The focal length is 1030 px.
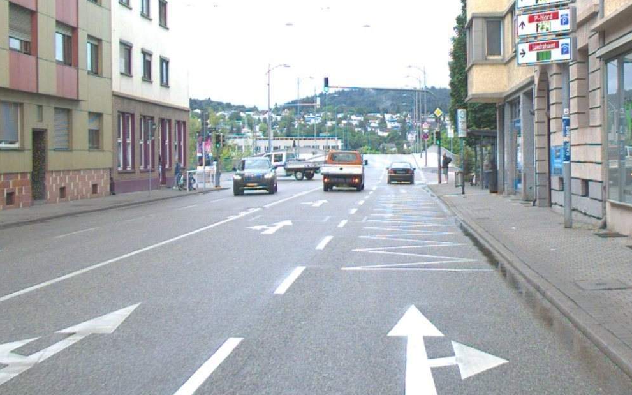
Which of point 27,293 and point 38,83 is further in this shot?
point 38,83

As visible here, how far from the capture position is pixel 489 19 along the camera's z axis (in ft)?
127

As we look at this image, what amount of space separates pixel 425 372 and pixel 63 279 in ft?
25.2

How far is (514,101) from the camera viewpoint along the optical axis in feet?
125

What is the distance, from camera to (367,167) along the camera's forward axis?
5198 cm

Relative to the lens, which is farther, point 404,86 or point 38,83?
point 404,86

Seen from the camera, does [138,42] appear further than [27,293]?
Yes

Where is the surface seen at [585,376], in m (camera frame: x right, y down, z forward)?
(2.05, 1.30, 7.75)

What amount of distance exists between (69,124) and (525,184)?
18643mm

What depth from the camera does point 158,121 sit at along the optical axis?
183 feet

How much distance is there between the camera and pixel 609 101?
19.3 m

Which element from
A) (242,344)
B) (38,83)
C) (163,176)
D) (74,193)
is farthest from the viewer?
(163,176)

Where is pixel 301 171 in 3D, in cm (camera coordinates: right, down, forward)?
(-103, -176, 7377)

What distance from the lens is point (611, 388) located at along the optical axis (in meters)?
7.31

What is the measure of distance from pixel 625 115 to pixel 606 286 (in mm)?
9401

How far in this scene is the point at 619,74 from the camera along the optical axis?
717 inches

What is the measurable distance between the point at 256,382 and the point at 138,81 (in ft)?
148

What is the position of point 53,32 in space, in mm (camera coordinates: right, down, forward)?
(-9453, -5712, 38405)

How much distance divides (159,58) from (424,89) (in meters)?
16.7

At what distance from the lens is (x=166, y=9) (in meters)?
58.6

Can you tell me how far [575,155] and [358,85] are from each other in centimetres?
4075

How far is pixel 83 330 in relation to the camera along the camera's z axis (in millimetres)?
10200

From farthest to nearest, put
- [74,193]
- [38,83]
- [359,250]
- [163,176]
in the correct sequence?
[163,176]
[74,193]
[38,83]
[359,250]
